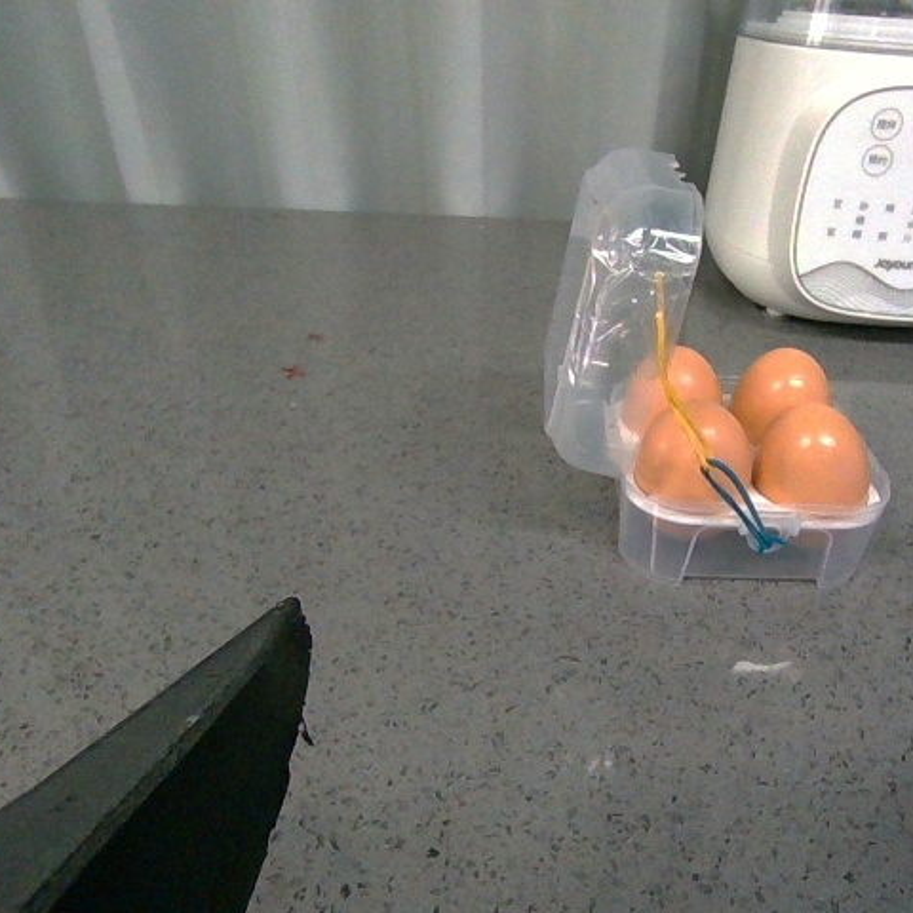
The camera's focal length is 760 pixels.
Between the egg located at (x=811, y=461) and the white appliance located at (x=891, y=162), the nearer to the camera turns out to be the egg.
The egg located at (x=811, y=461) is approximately 4 cm in width.
